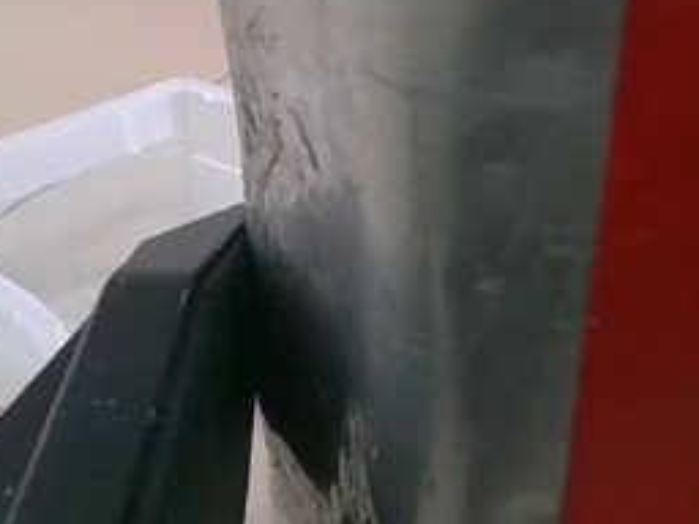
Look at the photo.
**Estimate the distance between the camera and pixel [279, 181]. (Unit: m) Round it.**
0.07 metres

**Report the depth value at pixel [361, 255]. (Unit: m) Round it.**
0.07 metres

**Estimate the true distance between pixel [386, 216] and pixel [277, 186]. (Unit: m) Round it.**
0.01 metres

**Would you say pixel [277, 186] sits under 0.03 metres away from the camera? Write 1 for yes and 0 for no.**
0

**Tell me how far into the scene pixel [432, 410] sits, measured from the camera. (Unit: m) Round it.**
0.07 metres

**Distance of pixel [386, 216] from the lens in m? Round it.**
0.06 metres

**How far does pixel [454, 249] lie from the point of view of this shot in m? Round it.**
0.06 metres

**what depth is pixel [140, 397] at
(Unit: m) Round it.**
0.07 metres

